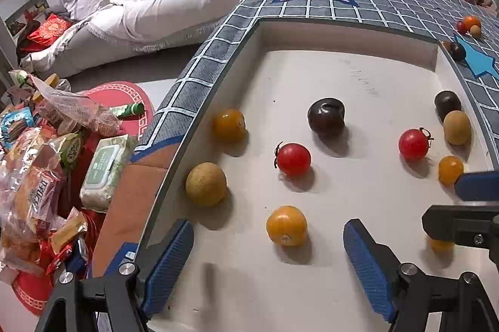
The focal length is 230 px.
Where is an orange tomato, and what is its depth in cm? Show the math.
Pixel: (287, 226)
Edges: (265, 227), (307, 226)
Size in the image = sqrt((307 - 265)^2 + (227 - 226)^2) = 42 px
True size: about 2.2 cm
Distance from the camera = focal length * true size / size in the image = 230 * 2.2 / 42 = 12.0 cm
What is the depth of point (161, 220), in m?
0.117
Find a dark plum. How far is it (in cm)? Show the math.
Pixel: (326, 119)
Edges: (307, 119), (344, 119)
Size in the image = 344 - 307 = 37 px
True size: about 2.5 cm
Distance from the camera = focal length * true size / size in the image = 230 * 2.5 / 37 = 15.5 cm
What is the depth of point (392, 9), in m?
0.303
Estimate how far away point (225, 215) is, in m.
0.142
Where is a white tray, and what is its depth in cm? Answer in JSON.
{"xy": [341, 41], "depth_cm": 22.1}
